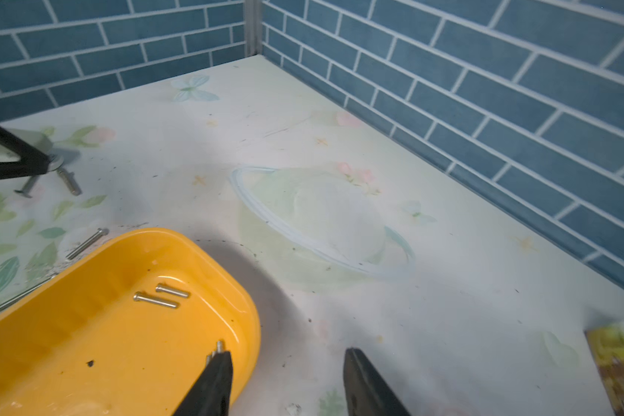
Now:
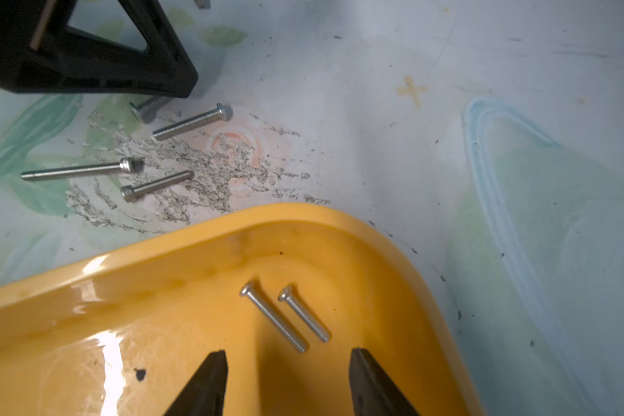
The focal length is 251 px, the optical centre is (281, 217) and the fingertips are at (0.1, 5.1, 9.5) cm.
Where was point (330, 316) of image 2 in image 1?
[186, 287]
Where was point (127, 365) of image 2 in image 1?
[81, 362]
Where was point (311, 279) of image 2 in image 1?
[171, 275]
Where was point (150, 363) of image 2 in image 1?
[94, 355]
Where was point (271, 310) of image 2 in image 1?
[153, 298]
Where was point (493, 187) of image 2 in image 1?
[253, 198]
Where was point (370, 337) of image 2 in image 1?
[208, 284]
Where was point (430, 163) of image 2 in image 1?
[218, 203]
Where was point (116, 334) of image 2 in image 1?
[70, 351]
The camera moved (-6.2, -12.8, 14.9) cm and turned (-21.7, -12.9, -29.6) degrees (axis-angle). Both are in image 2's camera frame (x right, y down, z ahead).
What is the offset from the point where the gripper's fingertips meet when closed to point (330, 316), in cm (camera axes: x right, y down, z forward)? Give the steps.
Match in image 1: (186, 287)
Lens distortion: small
With the camera's turn undone = (186, 287) rotated by (21.7, 12.9, 29.6) degrees = (248, 154)
Shift in y = 154 - 316 = -162 px
Pixels from centre = 154 - 217 = -63 px
Depth = (focal length · move down - pixels from centre · move ahead) / shift = (251 · (-12.8) - (-63) · 14.9) / (-162) = (-3212.8 - (-938.7)) / (-162) = -2274.1 / (-162) = 14.0 cm
Right of the camera ≈ 2.7 cm
Down from the camera ≈ 5.1 cm
From the fingertips = (right, down, depth) - fingertips = (2.7, 5.1, 14.0) - (0.1, 5.1, 9.5) = (2.6, 0.0, 4.5) cm
Would the fingertips close on that exact spot? no
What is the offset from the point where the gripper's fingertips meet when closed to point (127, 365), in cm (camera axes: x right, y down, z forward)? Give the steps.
Match in image 1: (81, 362)
Lens distortion: small
With the camera's turn undone = (81, 362) rotated by (21.7, 12.9, 29.6) degrees = (154, 167)
Shift in y = 167 - 365 = -198 px
Pixels from centre = 167 - 217 = -50 px
Depth = (focal length · move down - pixels from centre · move ahead) / shift = (251 · (-12.8) - (-50) · 14.9) / (-198) = (-3212.8 - (-745)) / (-198) = -2467.8 / (-198) = 12.5 cm
Right of the camera ≈ -7.7 cm
Down from the camera ≈ 7.0 cm
From the fingertips = (right, down, depth) - fingertips = (-7.7, 7.0, 12.5) - (0.1, 5.1, 9.5) = (-7.8, 1.9, 3.0) cm
Would the fingertips close on that exact spot? no
